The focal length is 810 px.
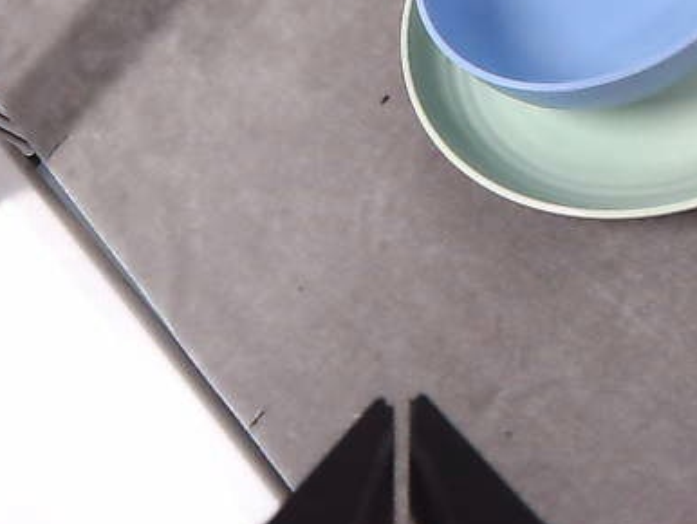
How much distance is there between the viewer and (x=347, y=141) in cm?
38.3

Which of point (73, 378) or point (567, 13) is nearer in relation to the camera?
point (567, 13)

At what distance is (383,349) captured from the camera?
1.119 feet

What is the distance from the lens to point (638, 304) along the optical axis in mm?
298

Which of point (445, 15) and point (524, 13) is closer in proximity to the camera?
point (445, 15)

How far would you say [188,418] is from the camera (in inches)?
14.73

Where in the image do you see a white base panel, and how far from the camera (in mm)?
(4, 430), 424 mm

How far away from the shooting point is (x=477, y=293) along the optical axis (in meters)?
0.330

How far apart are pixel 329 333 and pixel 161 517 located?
0.108 m

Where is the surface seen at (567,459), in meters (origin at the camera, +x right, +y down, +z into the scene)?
(0.079, 0.071, 0.293)

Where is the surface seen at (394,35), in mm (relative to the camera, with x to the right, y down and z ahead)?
(22, -110, 391)

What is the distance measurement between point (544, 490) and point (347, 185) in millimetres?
160

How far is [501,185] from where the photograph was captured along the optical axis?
1.053 feet

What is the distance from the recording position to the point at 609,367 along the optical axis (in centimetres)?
29.6

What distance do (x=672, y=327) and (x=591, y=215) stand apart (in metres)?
0.050

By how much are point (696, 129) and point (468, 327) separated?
0.117 metres

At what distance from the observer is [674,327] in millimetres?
289

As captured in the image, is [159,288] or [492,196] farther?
[159,288]
